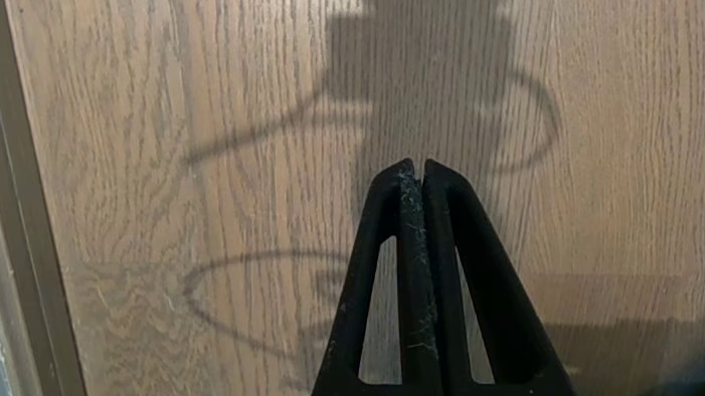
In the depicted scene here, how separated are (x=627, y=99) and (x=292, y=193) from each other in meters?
0.252

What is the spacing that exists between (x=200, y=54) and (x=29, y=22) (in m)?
0.117

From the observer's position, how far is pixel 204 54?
18.14 inches

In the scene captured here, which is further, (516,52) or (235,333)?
(235,333)

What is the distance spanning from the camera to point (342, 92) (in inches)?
18.46

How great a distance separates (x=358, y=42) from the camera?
0.455 metres

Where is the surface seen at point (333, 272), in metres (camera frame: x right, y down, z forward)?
(-0.015, 0.060, 0.524)

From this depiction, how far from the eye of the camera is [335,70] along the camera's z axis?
1.520 feet

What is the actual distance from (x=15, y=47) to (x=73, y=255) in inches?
6.47

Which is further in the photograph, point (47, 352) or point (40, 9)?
point (47, 352)

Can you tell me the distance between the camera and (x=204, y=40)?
0.457m

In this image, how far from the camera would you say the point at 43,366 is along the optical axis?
19.96 inches

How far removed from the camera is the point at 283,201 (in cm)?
50.3

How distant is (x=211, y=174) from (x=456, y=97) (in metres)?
0.189

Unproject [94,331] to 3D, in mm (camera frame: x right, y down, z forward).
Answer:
(-218, 113, 553)

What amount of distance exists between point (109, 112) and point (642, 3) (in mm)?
377

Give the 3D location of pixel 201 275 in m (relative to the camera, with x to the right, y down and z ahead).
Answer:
(-0.121, 0.063, 0.529)

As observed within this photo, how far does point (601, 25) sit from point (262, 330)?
349mm

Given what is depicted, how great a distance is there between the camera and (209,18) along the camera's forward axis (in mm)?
452

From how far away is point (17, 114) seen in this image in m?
0.466
